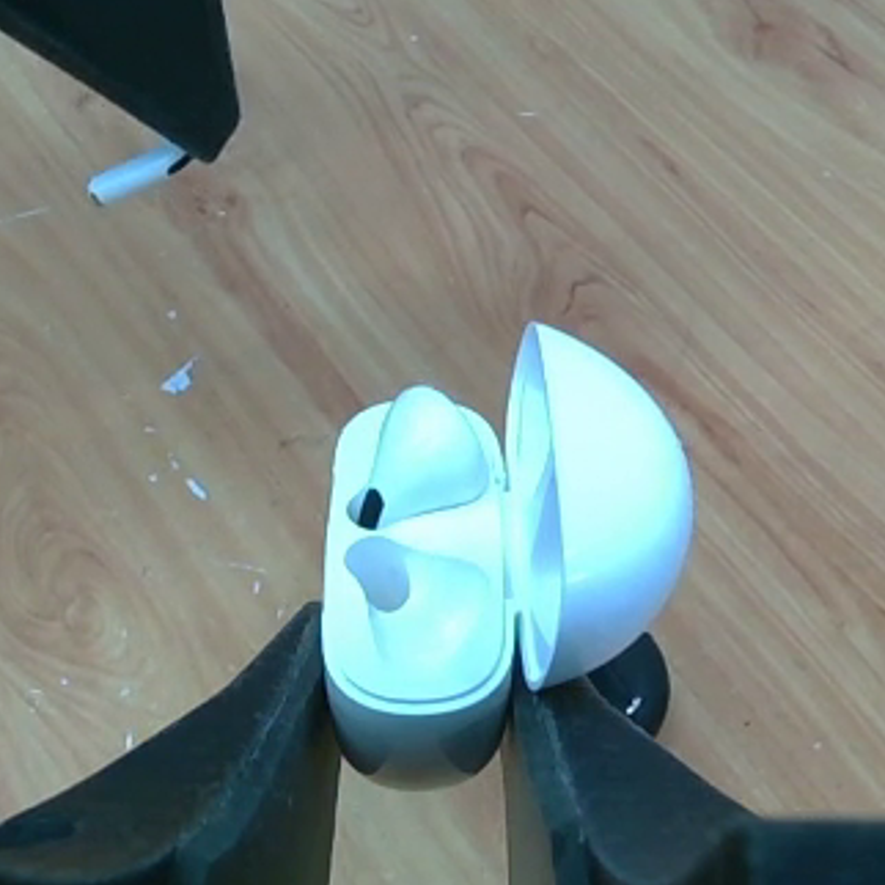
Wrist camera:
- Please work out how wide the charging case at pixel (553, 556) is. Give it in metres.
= 0.045
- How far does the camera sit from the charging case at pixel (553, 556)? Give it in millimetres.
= 109
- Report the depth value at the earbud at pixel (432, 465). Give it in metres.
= 0.124
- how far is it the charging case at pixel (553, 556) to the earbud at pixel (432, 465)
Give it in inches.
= 0.9
